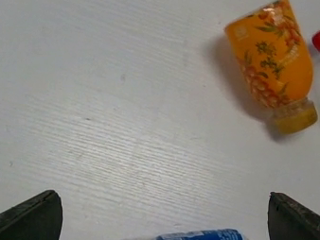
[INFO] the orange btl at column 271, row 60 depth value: 12.7 in
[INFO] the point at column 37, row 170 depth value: 12.4 in
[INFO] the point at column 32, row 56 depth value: 13.4 in
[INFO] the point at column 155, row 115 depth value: 13.8 in
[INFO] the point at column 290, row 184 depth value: 14.2 in
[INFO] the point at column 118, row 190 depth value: 12.7 in
